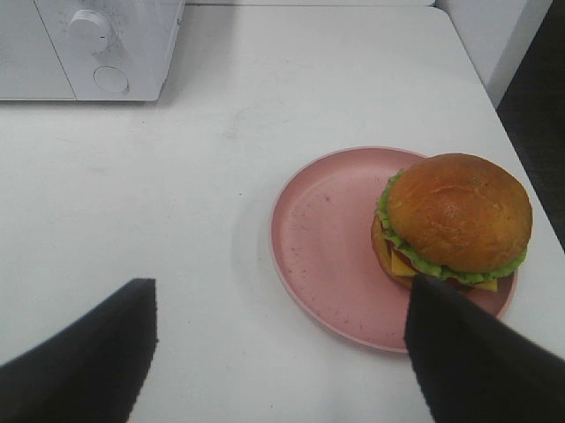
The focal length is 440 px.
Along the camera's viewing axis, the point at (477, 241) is thirty centimetres out.
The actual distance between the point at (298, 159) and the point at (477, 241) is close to twenty-two centimetres.
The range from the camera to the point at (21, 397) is seven centimetres.
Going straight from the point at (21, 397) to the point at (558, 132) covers one hundred eighty-nine centimetres.
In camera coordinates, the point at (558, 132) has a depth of one hundred sixty-two centimetres.
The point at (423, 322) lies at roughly eleven centimetres from the camera.
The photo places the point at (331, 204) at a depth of forty-three centimetres.
